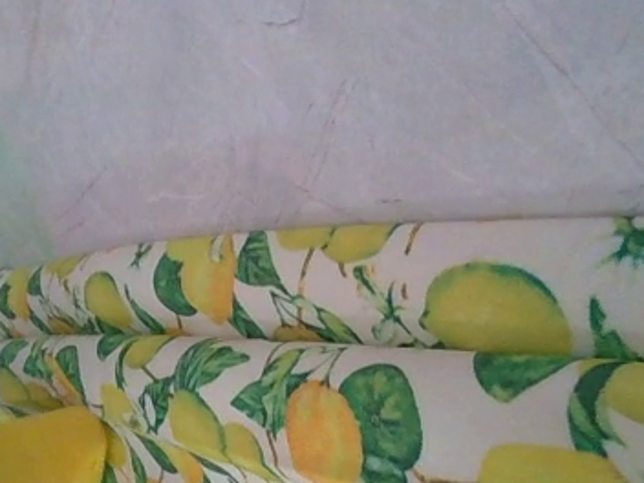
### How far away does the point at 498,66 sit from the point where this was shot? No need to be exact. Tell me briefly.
It's about 0.11 m away.

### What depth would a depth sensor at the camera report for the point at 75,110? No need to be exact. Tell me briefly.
That's 0.22 m.

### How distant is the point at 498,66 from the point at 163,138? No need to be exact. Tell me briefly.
It comes to 0.10 m.

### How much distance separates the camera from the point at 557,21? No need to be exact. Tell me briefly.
The depth is 0.10 m.

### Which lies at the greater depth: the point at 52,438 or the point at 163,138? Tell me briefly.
That's the point at 52,438.

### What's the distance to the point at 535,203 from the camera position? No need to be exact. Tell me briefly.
It's 0.11 m away.

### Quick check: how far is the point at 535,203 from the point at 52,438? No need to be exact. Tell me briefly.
I'd say 0.19 m.

